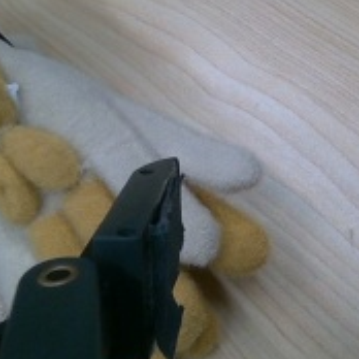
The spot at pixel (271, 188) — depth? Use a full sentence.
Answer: Seen from the camera, the spot at pixel (271, 188) lies at a depth of 19.1 cm.
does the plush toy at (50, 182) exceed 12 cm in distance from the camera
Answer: Yes.
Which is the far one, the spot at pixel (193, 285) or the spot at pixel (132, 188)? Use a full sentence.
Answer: Given the spot at pixel (193, 285) and the spot at pixel (132, 188), the farther one from the lens is the spot at pixel (193, 285).
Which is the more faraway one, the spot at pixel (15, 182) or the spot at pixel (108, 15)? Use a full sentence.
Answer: When the spot at pixel (15, 182) and the spot at pixel (108, 15) are compared by camera distance, the farther is the spot at pixel (108, 15).
